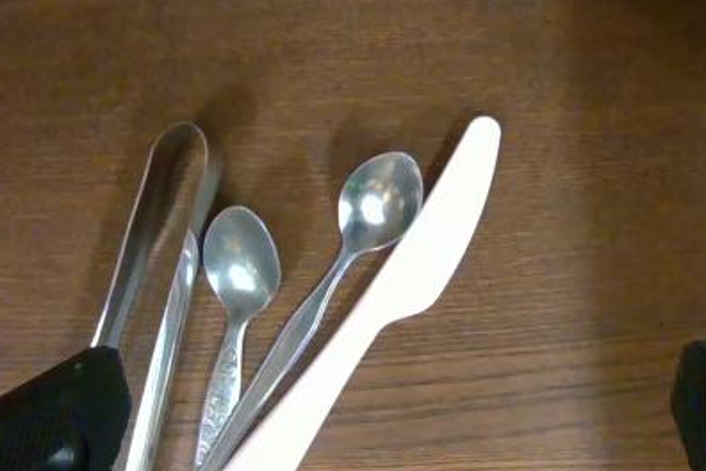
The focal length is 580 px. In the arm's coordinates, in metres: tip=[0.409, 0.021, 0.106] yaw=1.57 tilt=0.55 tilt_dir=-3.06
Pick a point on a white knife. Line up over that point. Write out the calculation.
White knife: at (409, 284)
Where the gripper would land: (415, 295)
Gap right in the image: about -0.003 m
Gap up in the image: about 0.004 m
Image right, in the arm's axes = (cos(yaw), sin(yaw)) = (cos(1.57), sin(1.57)) = (0.001, 1.000)
Image up, in the arm's axes = (-sin(yaw), cos(yaw)) = (-1.000, 0.001)
Move = gap right * image right + gap up * image up = -0.003 * (0.001, 1.000) + 0.004 * (-1.000, 0.001) = (-0.004, -0.003) m
Target = tip + move = (0.409, 0.021) + (-0.004, -0.003) = (0.405, 0.018) m
Distance to move = sqrt((-0.004)^2 + (-0.003)^2) = 0.005 m
Lined up already (within 0.02 m)? 0.005 < 0.02, so yes
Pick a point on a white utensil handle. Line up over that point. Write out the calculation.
White utensil handle: at (262, 464)
Where the gripper would land: (415, 295)
Gap right in the image: about -0.054 m
Gap up in the image: about -0.060 m
Image right, in the arm's axes = (cos(yaw), sin(yaw)) = (cos(1.57), sin(1.57)) = (0.001, 1.000)
Image up, in the arm's axes = (-sin(yaw), cos(yaw)) = (-1.000, 0.001)
Move = gap right * image right + gap up * image up = -0.054 * (0.001, 1.000) + (-0.060) * (-1.000, 0.001) = (0.060, -0.054) m
Target = tip + move = (0.409, 0.021) + (0.060, -0.054) = (0.469, -0.033) m
Distance to move = sqrt(0.060^2 + (-0.054)^2) = 0.081 m
Lined up already (within 0.02 m)? 0.081 >= 0.02, so no
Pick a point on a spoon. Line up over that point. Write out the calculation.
Spoon: at (238, 252)
Where the gripper would land: (415, 295)
Gap right in the image: about -0.060 m
Gap up in the image: about 0.015 m
Image right, in the arm's axes = (cos(yaw), sin(yaw)) = (cos(1.57), sin(1.57)) = (0.001, 1.000)
Image up, in the arm's axes = (-sin(yaw), cos(yaw)) = (-1.000, 0.001)
Move = gap right * image right + gap up * image up = -0.060 * (0.001, 1.000) + 0.015 * (-1.000, 0.001) = (-0.015, -0.060) m
Target = tip + move = (0.409, 0.021) + (-0.015, -0.060) = (0.394, -0.039) m
Distance to move = sqrt((-0.015)^2 + (-0.060)^2) = 0.062 m
Lined up already (within 0.02 m)? 0.062 >= 0.02, so no
